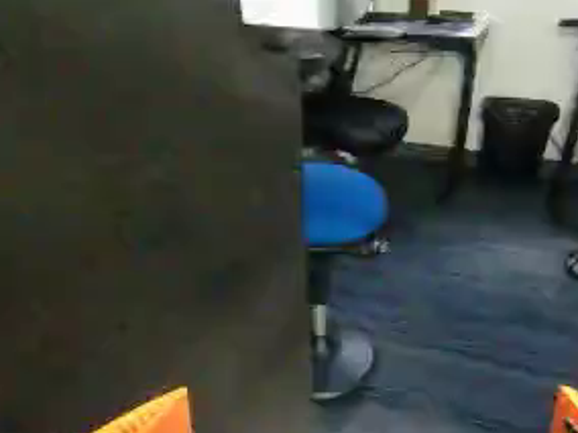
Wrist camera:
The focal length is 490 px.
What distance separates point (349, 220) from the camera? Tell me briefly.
From where the picture was taken, point (349, 220) is about 104.6cm away.
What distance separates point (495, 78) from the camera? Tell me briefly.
From where the picture was taken, point (495, 78) is about 254.8cm away.
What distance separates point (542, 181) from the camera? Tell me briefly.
From where the picture was taken, point (542, 181) is about 249.7cm away.
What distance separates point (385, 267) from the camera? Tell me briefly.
From where the picture was taken, point (385, 267) is about 185.7cm away.
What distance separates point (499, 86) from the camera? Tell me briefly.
From where the picture was taken, point (499, 86) is about 255.3cm away.
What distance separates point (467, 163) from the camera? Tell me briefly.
From where the picture was taken, point (467, 163) is about 273.8cm away.
